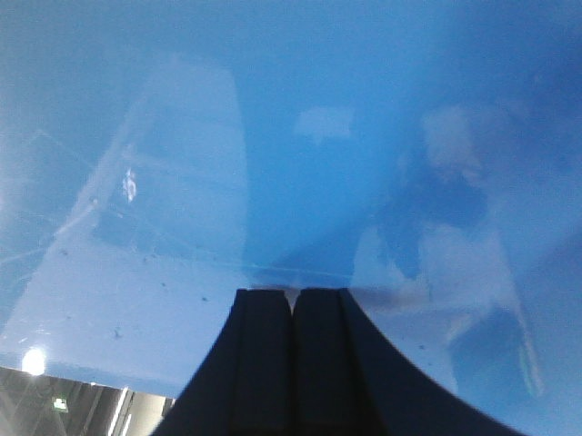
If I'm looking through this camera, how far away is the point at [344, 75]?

7.7 centimeters.

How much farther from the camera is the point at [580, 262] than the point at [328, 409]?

5.2 centimeters.

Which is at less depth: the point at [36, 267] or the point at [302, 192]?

The point at [302, 192].

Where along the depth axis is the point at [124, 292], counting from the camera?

12.8 centimeters.

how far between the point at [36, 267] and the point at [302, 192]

8.0 centimeters.

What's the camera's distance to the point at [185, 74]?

7.9 centimeters.

